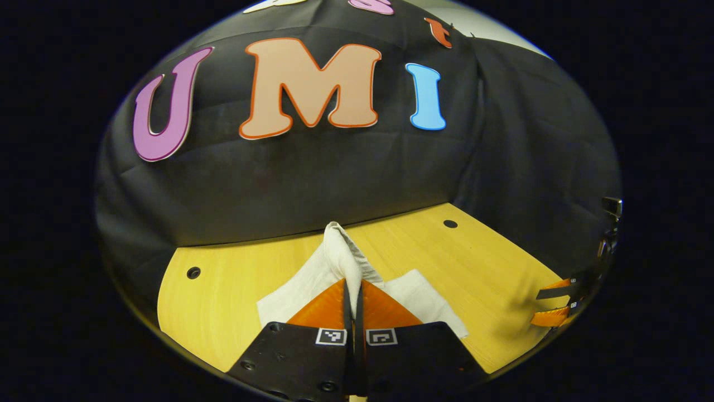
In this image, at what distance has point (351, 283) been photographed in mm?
127

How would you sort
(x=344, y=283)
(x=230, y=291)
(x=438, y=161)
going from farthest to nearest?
1. (x=438, y=161)
2. (x=230, y=291)
3. (x=344, y=283)

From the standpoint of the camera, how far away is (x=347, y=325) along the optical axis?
3.00 inches

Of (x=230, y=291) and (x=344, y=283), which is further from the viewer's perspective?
(x=230, y=291)

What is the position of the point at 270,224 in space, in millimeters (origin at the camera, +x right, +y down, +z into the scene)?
(-239, 62, 448)

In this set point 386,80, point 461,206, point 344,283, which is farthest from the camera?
point 461,206

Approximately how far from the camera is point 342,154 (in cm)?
42.5

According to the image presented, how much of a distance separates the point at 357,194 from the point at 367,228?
12.9 centimetres

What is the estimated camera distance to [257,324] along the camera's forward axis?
0.731 feet

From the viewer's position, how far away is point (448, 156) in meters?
0.561

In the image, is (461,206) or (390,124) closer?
(390,124)

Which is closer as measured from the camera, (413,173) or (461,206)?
(413,173)

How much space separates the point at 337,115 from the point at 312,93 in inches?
3.41

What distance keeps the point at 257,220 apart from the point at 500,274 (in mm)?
677

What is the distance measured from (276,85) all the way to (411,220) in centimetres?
59.6

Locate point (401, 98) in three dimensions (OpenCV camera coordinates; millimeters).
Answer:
(121, -332, 400)

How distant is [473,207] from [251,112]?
0.970 meters

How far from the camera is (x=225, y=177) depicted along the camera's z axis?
1.064ft

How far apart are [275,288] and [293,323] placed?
31.1cm

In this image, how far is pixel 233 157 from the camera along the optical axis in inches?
12.28

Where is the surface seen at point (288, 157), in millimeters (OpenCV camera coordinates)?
(-157, -123, 373)

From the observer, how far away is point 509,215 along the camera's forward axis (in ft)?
2.167

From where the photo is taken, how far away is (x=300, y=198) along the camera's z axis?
0.443 metres
